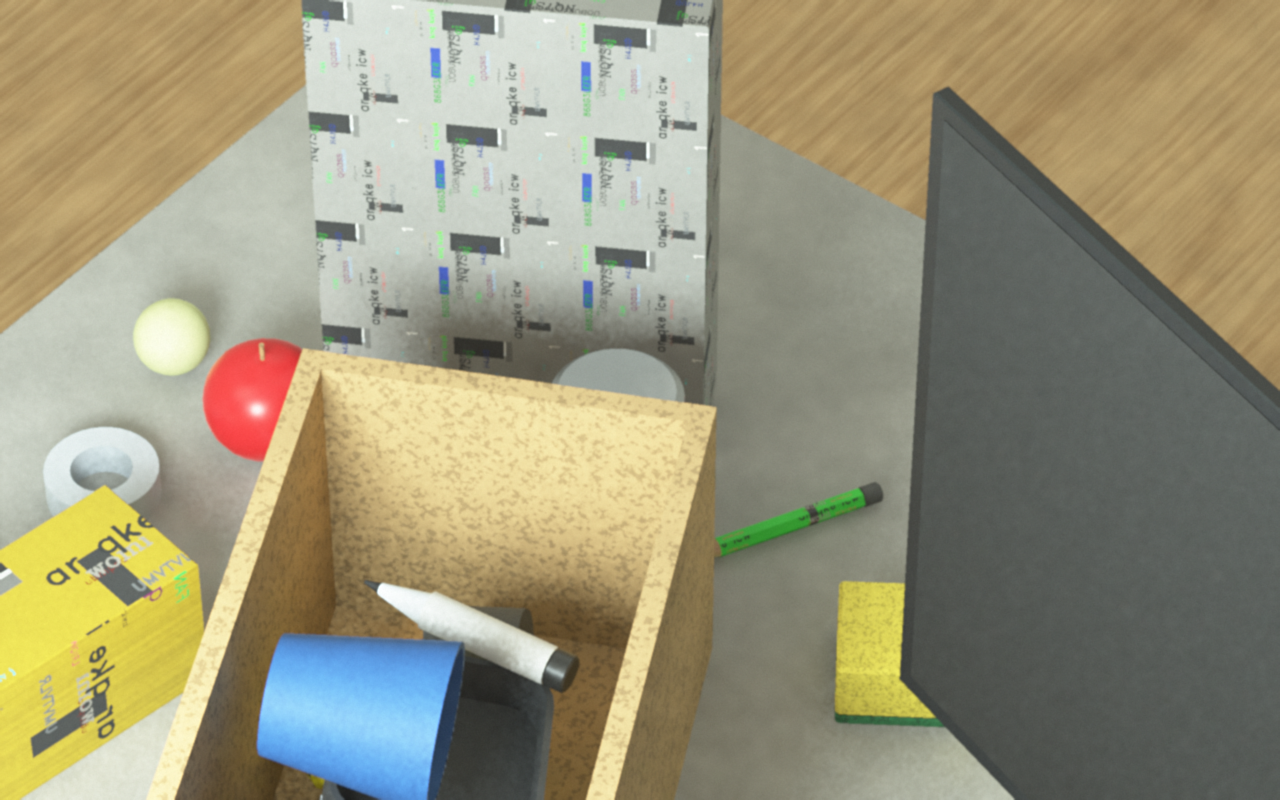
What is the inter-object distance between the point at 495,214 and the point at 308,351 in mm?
136

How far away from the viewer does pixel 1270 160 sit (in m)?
4.000

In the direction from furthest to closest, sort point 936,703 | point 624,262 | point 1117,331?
point 624,262, point 936,703, point 1117,331

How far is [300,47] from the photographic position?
4.095 metres

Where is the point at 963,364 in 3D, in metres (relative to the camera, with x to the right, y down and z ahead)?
(0.138, -0.015, 2.132)

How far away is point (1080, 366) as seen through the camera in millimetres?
2046

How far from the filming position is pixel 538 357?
8.263 feet

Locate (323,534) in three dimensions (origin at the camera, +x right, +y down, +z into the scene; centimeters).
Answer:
(-15.4, 6.5, 242.4)

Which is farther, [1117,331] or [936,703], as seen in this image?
[936,703]

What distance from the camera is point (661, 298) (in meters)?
2.477

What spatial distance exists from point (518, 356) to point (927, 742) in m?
0.292

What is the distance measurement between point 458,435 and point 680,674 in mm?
156

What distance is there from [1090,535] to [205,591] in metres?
0.567

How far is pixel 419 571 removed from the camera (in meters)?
2.451

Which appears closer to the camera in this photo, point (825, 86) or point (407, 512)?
point (407, 512)

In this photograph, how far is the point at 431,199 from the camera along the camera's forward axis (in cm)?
245.0

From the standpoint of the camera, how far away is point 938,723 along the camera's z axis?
2.427 meters

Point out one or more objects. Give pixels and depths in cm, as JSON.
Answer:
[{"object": "cup", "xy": [363, 711], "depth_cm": 219.4}, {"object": "marker", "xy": [484, 635], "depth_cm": 229.7}]
